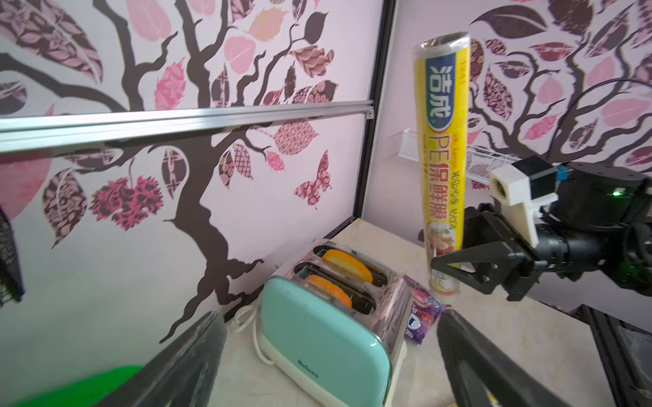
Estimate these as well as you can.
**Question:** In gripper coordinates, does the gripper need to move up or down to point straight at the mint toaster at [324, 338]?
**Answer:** In the gripper's own frame, the vertical direction toward the mint toaster at [324, 338] is down.

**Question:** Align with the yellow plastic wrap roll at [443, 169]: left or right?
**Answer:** Looks like right.

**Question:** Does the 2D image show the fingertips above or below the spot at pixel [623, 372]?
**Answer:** In the 2D image, the fingertips are above the spot at pixel [623, 372].

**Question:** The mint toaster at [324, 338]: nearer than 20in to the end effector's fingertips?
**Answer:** yes

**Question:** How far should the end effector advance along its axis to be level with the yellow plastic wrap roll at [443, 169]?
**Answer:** The yellow plastic wrap roll at [443, 169] is 0.138m ahead.

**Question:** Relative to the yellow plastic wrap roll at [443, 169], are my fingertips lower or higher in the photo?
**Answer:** In the photo, the fingertips appear lower than the yellow plastic wrap roll at [443, 169].

